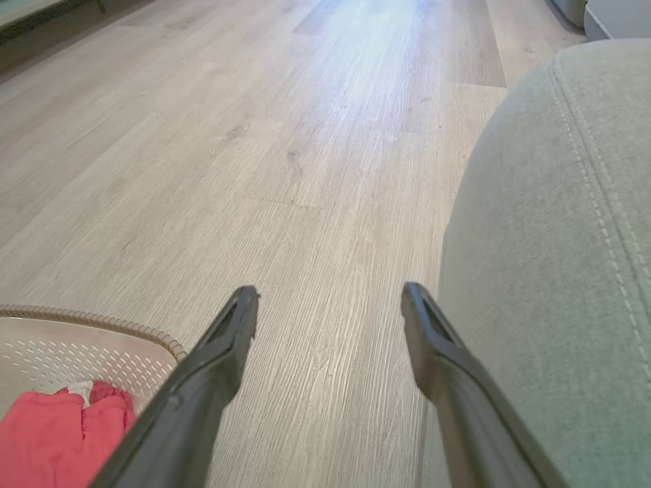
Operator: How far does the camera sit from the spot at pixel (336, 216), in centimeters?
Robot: 64.4 cm
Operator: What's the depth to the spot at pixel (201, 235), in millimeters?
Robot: 622 mm
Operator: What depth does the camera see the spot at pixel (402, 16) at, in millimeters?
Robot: 1398 mm
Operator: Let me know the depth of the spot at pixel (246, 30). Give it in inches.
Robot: 52.0 in
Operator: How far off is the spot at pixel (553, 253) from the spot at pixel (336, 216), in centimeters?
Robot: 48.6 cm
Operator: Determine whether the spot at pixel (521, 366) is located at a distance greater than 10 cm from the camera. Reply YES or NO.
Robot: YES
